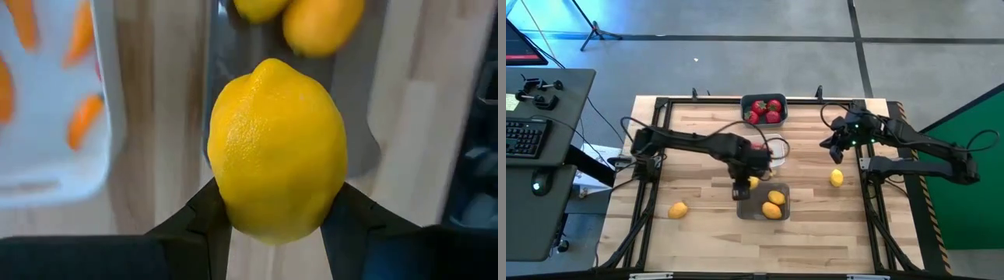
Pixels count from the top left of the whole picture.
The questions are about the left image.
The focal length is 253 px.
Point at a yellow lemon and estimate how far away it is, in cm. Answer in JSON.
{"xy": [277, 148], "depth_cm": 7.4}
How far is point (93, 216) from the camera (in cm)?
24.7
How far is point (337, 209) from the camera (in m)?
0.082
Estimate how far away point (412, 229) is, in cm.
6.1
